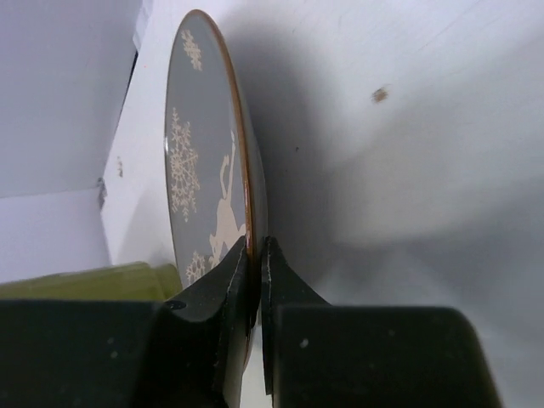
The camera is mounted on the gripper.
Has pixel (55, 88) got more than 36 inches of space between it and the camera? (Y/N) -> N
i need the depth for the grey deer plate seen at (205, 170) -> The camera depth at the grey deer plate seen at (205, 170) is 9.0 inches.
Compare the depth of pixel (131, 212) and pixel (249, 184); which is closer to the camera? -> Comparing pixel (131, 212) and pixel (249, 184), the smaller distance from the camera belongs to pixel (249, 184).
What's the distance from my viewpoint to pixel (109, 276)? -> Pixel (109, 276) has a depth from the camera of 12.6 inches.
